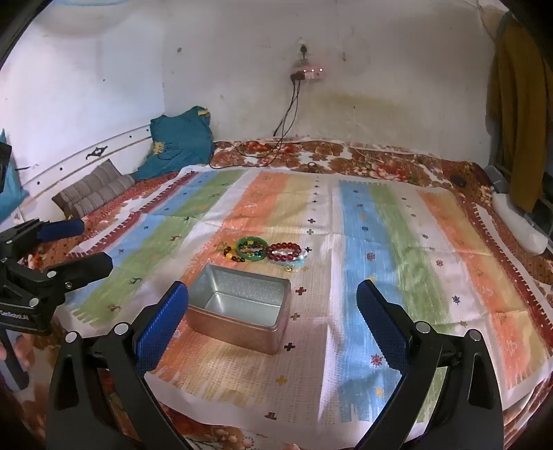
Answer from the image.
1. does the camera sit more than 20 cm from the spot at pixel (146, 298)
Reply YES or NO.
YES
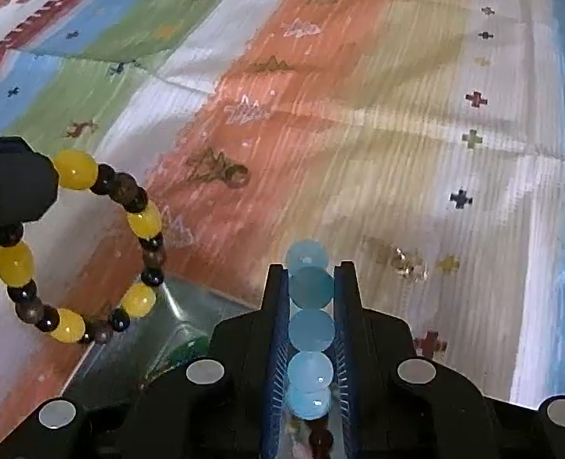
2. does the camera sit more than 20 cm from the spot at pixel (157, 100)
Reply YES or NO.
YES
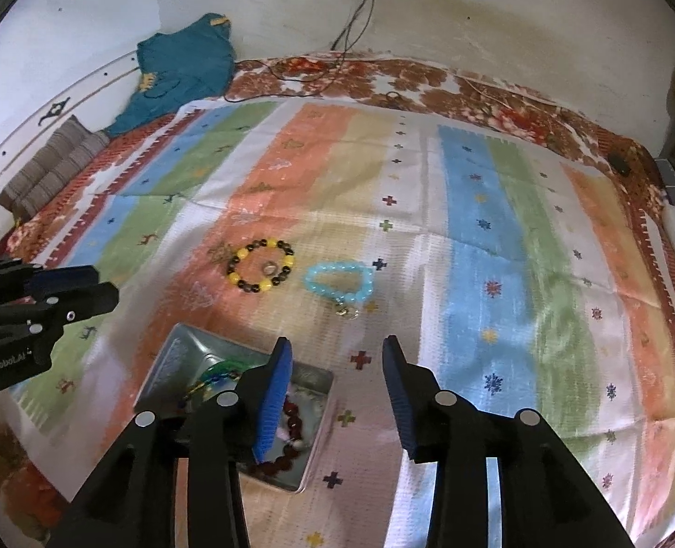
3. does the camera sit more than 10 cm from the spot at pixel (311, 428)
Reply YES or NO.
YES
